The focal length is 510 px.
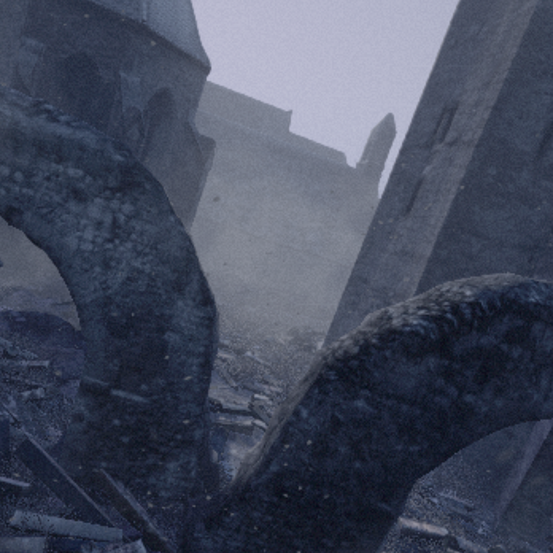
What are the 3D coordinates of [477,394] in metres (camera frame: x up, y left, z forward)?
(-1.13, -1.84, 4.83)

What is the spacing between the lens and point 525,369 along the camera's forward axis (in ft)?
16.0

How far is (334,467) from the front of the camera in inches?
187

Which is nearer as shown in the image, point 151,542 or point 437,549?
point 151,542

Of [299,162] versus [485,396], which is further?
[299,162]

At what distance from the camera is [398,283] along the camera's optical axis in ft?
39.4

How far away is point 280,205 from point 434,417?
28.8 metres

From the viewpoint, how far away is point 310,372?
5169mm

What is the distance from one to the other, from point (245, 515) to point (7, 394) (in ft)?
14.9

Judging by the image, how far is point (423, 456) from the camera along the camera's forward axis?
4.84 meters

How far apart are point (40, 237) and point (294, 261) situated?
88.3 feet

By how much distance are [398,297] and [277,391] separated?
11.4 feet

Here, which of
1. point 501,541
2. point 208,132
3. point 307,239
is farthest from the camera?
point 208,132

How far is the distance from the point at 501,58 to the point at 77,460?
10.9 meters

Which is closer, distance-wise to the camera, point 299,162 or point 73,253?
point 73,253

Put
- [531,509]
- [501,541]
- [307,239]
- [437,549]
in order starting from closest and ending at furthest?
[437,549] → [501,541] → [531,509] → [307,239]

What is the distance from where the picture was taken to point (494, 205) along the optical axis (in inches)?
448

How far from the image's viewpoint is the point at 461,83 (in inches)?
492

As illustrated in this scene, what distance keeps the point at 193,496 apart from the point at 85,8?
13414 mm

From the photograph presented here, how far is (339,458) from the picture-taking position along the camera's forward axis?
474 centimetres

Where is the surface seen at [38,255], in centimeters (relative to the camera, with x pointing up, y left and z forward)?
(58, 694, 1439)

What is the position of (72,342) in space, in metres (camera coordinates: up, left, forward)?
(-1.30, 3.98, 9.43)

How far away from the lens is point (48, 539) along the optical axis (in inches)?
162
